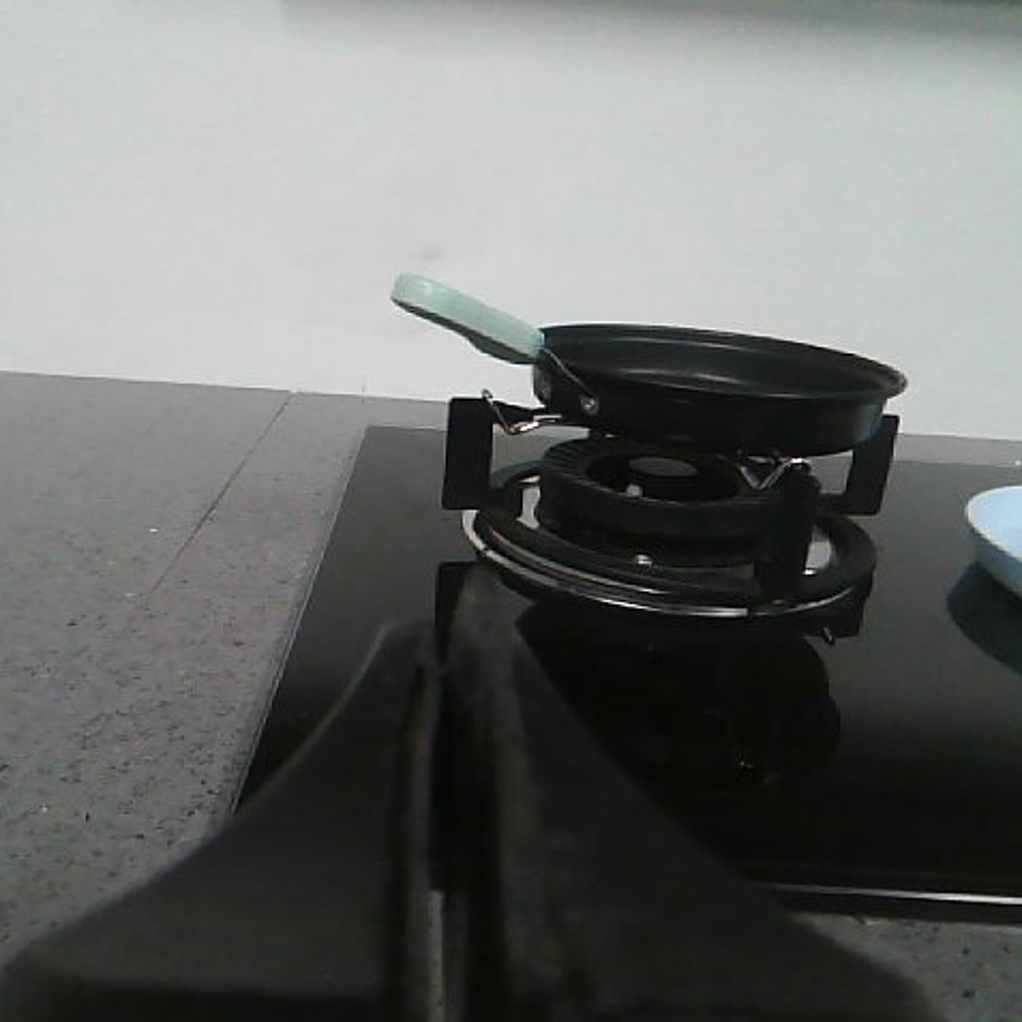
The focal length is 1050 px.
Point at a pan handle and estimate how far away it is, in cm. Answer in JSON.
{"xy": [498, 335], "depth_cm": 39.6}
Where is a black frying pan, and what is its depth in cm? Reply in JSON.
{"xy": [798, 406], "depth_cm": 39.5}
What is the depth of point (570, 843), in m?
0.074
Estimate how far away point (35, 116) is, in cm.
68.3
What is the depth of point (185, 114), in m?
0.683
